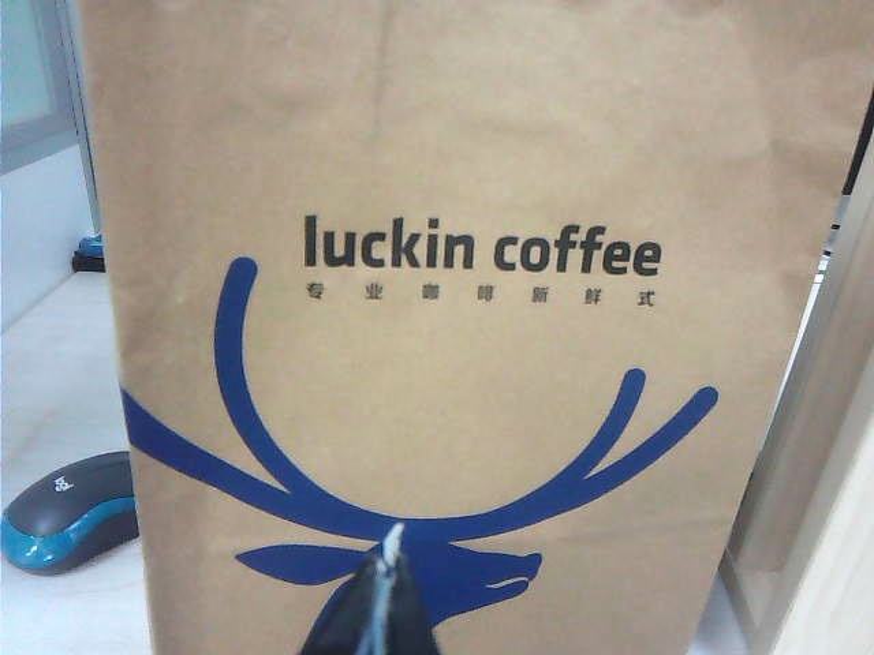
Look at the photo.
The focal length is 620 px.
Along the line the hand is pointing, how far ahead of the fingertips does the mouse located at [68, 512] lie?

~17.0 centimeters

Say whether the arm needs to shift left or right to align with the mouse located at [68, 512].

left

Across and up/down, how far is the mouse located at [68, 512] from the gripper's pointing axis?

left: 19.0 centimeters; down: 16.1 centimeters

